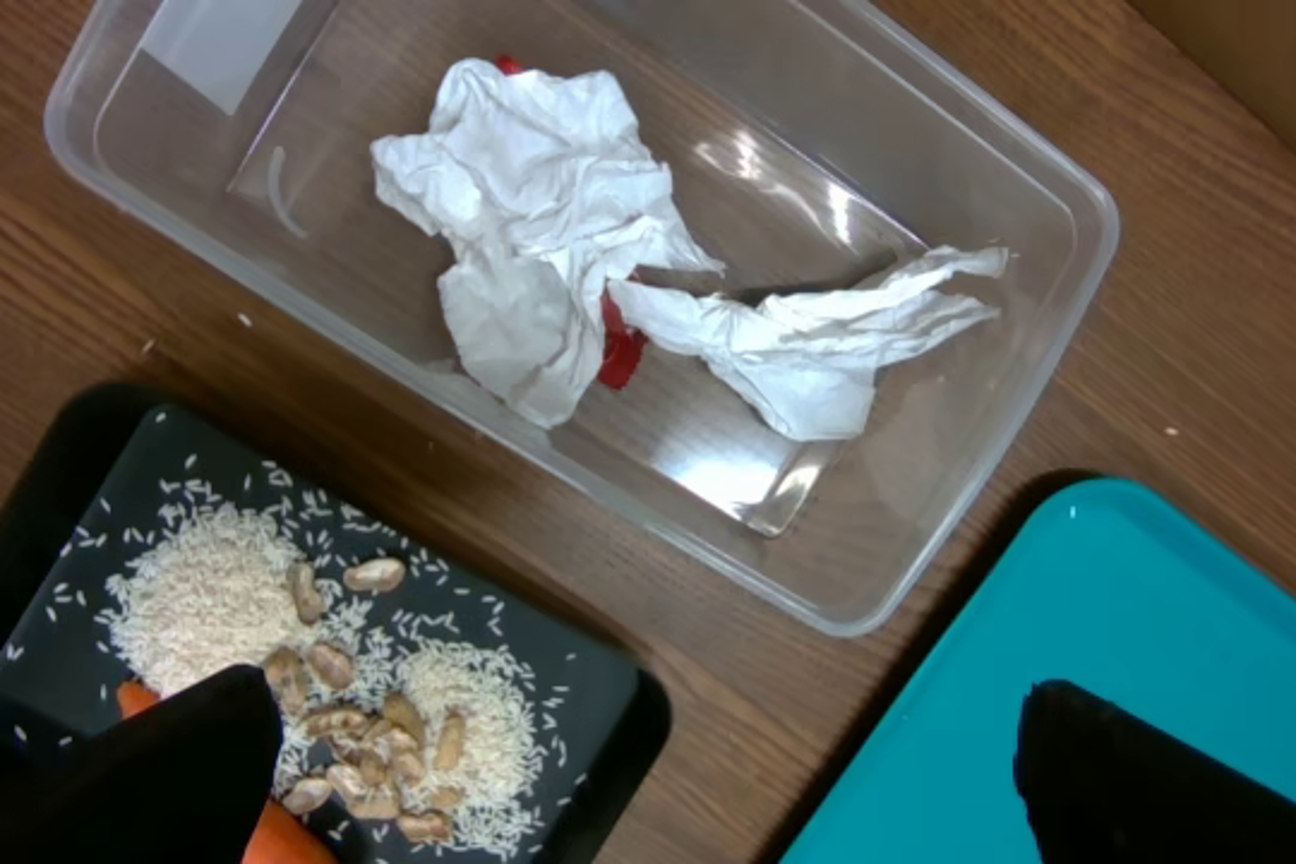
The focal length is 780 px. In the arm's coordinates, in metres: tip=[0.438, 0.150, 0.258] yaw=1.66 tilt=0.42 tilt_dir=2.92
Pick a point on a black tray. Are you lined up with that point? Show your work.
Black tray: at (49, 675)
Where the gripper would land: (573, 484)
Offset right in the image ≈ -0.222 m
Offset up in the image ≈ -0.085 m
Image right, in the arm's axes = (cos(yaw), sin(yaw)) = (cos(1.66), sin(1.66)) = (-0.089, 0.996)
Image up, in the arm's axes = (-sin(yaw), cos(yaw)) = (-0.996, -0.089)
Move = offset right × image right + offset up × image up = -0.222 × (-0.089, 0.996) + (-0.085) × (-0.996, -0.089) = (0.104, -0.214) m
Goal = tip + move = (0.438, 0.150) + (0.104, -0.214) = (0.542, -0.064) m
Length of the move = √(0.104² + (-0.214)²) = 0.238 m
Lined up (within 0.02 m)? 0.238 ≥ 0.02, so no
